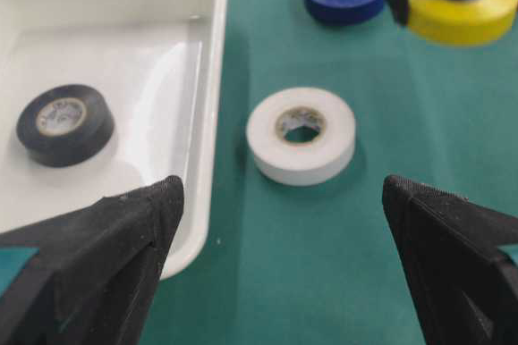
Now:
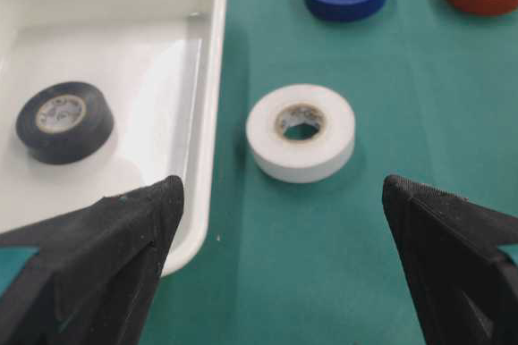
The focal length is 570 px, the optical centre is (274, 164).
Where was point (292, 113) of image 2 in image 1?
[293, 115]
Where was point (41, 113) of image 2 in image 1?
[42, 116]
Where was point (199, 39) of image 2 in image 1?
[199, 42]
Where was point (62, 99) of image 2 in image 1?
[62, 102]
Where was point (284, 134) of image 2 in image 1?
[285, 137]
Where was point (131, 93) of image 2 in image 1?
[131, 95]
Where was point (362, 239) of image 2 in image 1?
[363, 241]
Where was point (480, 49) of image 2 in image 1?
[480, 52]
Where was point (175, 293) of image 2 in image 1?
[176, 295]
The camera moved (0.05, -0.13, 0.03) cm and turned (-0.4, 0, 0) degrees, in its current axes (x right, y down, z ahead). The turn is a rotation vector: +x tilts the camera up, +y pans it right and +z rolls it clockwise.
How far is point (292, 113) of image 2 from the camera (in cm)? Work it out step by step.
Same point in image 1: (293, 115)
Lens distortion: small
Corrected for the turn = (293, 115) rotated by (0.4, 0, 0) degrees = (293, 111)
Disparity in y = 111 - 113 = -2 px, too small to triangulate
Estimated depth ≈ 41.0 cm
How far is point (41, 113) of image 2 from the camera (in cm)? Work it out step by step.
Same point in image 1: (42, 116)
Lens distortion: small
Corrected for the turn = (42, 116) rotated by (0.4, 0, 0) degrees = (42, 112)
Disparity in x = 42 - 41 = 1 px, too small to triangulate
Estimated depth ≈ 42.2 cm
